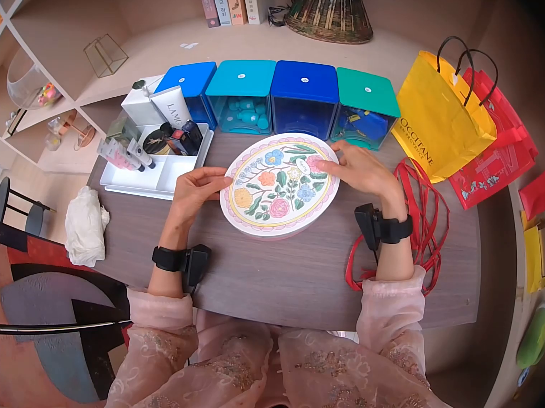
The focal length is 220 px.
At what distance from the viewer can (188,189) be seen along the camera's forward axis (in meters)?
0.325

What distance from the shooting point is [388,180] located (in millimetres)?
254

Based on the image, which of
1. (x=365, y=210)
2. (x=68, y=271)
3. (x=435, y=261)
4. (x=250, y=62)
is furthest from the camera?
(x=68, y=271)

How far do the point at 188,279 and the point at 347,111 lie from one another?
1.468ft

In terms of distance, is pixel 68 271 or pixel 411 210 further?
pixel 68 271

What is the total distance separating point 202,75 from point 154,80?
14.9cm

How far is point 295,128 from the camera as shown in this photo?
1.479ft

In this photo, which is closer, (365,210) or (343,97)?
(365,210)

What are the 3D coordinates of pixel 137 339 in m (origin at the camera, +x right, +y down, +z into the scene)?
(-0.202, 0.207, 0.241)

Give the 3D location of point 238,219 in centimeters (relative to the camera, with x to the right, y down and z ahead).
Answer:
(-5.1, 2.3, 32.9)

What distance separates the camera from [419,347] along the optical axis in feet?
0.629

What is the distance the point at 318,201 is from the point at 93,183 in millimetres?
560

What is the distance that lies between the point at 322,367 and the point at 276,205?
26.2 cm

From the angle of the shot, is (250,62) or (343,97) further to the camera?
(250,62)

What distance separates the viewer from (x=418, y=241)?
35.7 centimetres

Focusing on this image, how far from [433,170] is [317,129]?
10.88 inches

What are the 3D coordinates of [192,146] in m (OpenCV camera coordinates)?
(-0.158, -0.116, 0.411)

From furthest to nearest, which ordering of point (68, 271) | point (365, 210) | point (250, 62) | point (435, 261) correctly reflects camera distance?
point (68, 271) > point (250, 62) > point (435, 261) > point (365, 210)

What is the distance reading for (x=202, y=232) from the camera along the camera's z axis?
40.0 cm

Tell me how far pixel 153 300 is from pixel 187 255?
9.5 cm

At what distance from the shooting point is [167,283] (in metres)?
0.308

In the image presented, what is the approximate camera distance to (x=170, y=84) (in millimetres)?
383

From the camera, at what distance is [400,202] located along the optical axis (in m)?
0.253
